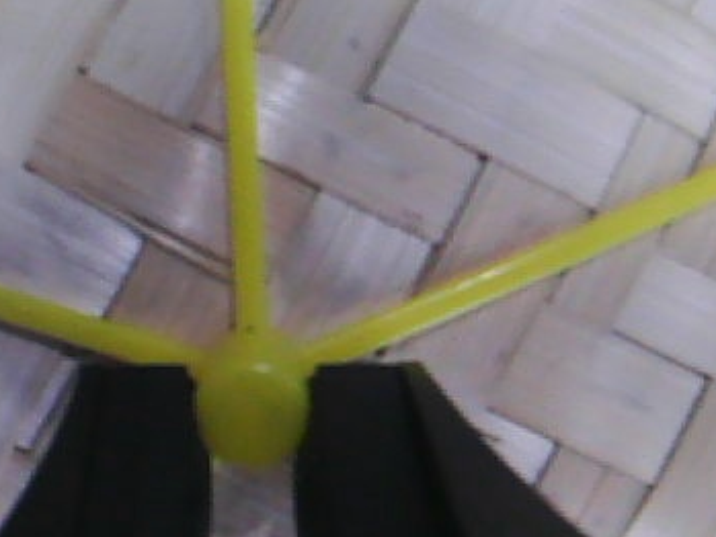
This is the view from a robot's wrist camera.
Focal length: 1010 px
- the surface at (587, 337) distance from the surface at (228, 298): 48 millimeters
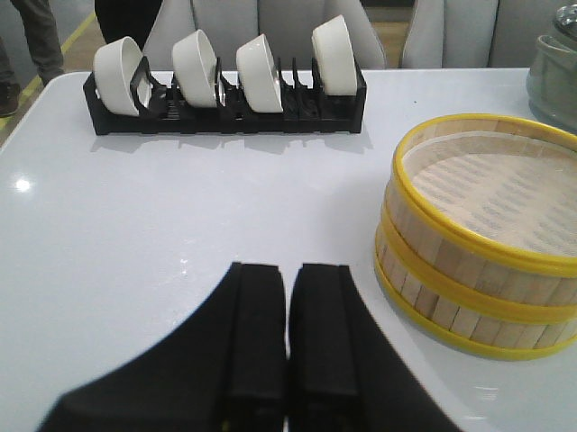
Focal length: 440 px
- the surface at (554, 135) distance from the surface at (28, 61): 2788 millimeters
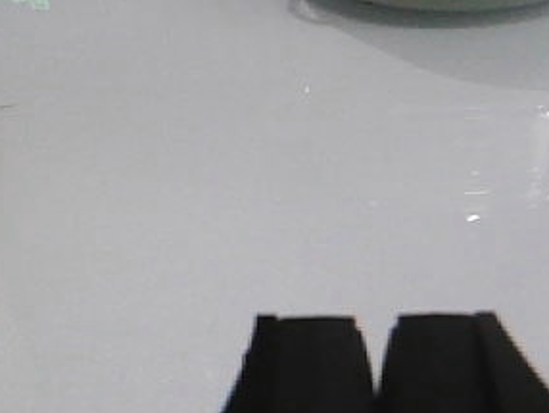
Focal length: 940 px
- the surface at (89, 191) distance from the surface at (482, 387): 383 millimeters
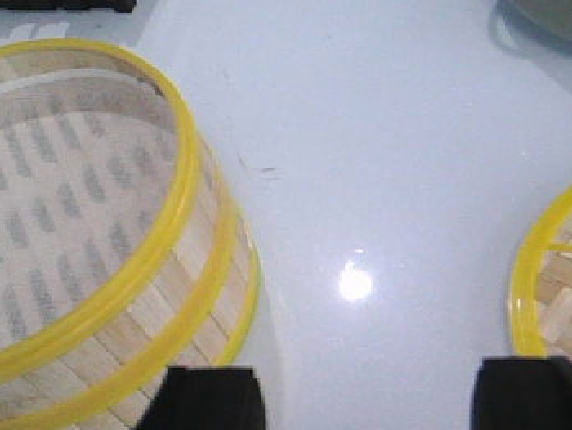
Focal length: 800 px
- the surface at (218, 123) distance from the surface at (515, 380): 510 millimeters
